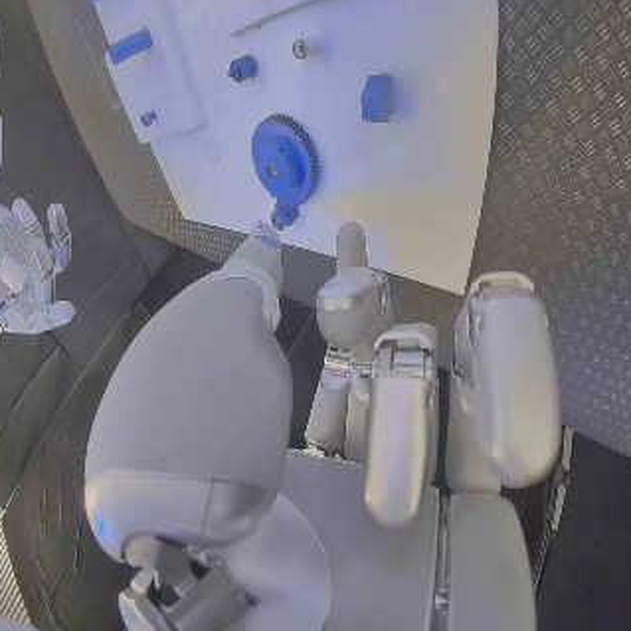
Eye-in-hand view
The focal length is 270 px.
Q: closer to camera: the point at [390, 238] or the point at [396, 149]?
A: The point at [396, 149]
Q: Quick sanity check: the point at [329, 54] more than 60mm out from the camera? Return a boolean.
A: True
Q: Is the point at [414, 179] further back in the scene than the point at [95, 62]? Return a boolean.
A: False
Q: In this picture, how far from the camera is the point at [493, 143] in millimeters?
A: 117mm
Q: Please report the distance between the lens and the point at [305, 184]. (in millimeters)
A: 195mm
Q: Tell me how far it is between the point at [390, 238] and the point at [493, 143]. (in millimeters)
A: 93mm
